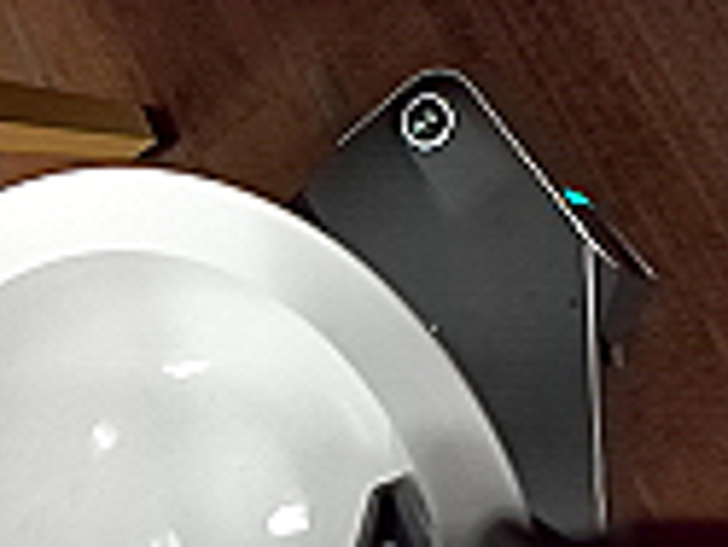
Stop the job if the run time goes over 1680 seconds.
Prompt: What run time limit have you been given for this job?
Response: The run time limit is 1680 seconds.

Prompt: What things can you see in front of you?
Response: White dish, dark grey angular object, yellowish block-like piece, brown wood-look surface

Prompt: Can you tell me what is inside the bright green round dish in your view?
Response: The round dish isn't green; it's white, and no food can be seen in it.

Prompt: How far away from the viewer does pixel (148, 229) sit?
Response: Approximately 0.15 m.

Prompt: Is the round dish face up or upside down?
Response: Face up

